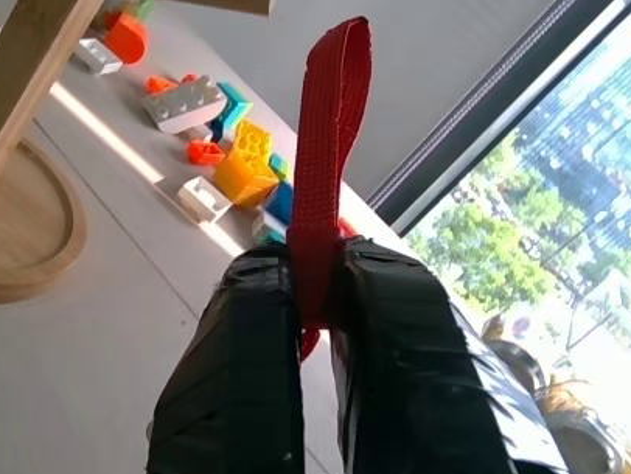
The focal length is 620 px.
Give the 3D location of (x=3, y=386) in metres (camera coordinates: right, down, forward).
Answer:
(-0.115, 0.055, 0.216)

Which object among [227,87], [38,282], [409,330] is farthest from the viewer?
[227,87]

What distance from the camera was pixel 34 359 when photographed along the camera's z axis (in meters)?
0.235

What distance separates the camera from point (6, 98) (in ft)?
0.777

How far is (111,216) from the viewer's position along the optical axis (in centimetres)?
34.4

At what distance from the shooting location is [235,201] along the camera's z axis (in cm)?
46.7

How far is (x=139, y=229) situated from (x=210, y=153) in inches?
6.10

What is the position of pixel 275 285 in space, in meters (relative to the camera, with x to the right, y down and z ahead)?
(-0.005, 0.006, 0.078)

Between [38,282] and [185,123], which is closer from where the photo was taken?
[38,282]

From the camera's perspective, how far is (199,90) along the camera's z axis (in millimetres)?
500

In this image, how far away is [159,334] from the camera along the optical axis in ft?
0.979

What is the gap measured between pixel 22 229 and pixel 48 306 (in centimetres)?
3.9

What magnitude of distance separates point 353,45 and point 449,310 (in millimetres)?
47

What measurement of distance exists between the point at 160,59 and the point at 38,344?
0.423m

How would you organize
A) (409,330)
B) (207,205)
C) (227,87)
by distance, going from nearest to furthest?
(409,330) < (207,205) < (227,87)

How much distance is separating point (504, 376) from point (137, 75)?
1.722ft

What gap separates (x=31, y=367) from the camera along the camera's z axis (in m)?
0.231

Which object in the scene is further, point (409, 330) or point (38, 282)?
point (38, 282)

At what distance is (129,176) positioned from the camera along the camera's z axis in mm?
400

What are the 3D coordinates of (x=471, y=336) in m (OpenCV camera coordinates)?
(0.017, 0.011, 0.071)

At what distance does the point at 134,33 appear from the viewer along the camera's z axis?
20.29 inches

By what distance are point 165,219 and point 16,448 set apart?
0.206 metres
